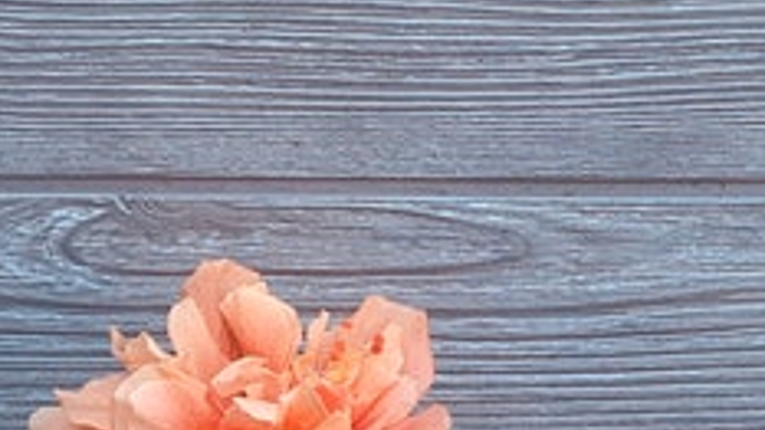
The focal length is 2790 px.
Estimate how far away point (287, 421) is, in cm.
51.7
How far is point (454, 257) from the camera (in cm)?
61.0
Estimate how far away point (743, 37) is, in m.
0.600
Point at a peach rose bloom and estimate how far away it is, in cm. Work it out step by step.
Pixel: (251, 402)
Endpoints: (31, 428), (431, 379)
Size in pixels = √((431 − 31)² + (428 − 379)²) = 403 px
Real size ≈ 7.6 cm
Depth = focal length × real size ÷ size in pixels = 2790 × 7.6 ÷ 403 = 52.6 cm
